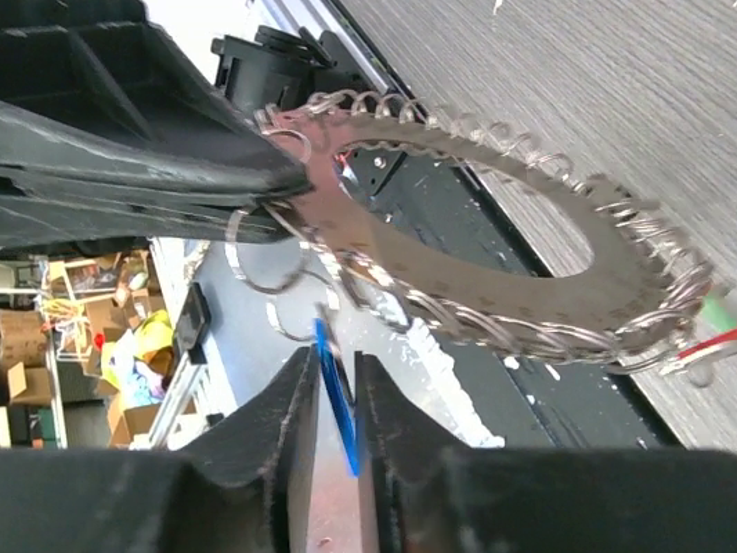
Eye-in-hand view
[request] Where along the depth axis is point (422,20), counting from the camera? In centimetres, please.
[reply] 48.3 cm
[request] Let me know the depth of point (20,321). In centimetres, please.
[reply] 384.4 cm
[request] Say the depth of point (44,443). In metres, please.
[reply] 3.459 m
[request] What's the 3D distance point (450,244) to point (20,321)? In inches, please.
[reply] 169.8 in
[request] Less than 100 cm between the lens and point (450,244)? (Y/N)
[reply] Y
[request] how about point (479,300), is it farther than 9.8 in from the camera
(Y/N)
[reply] N
